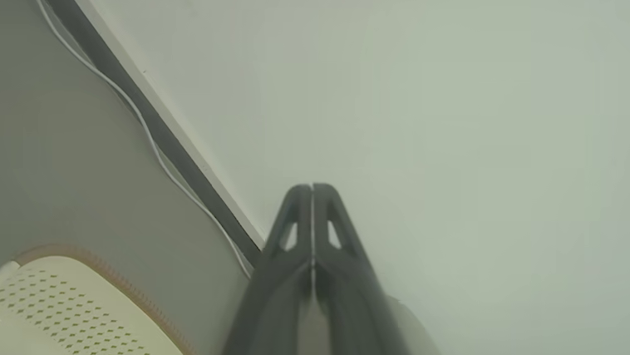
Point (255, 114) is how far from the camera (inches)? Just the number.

29.0

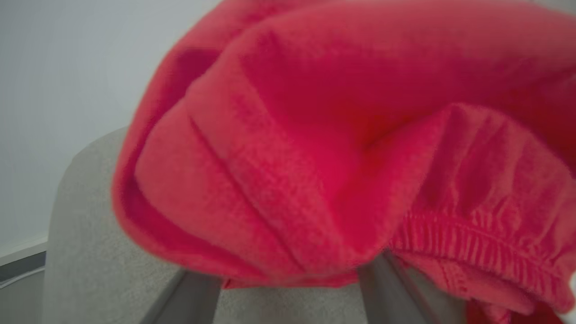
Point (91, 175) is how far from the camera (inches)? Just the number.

7.6

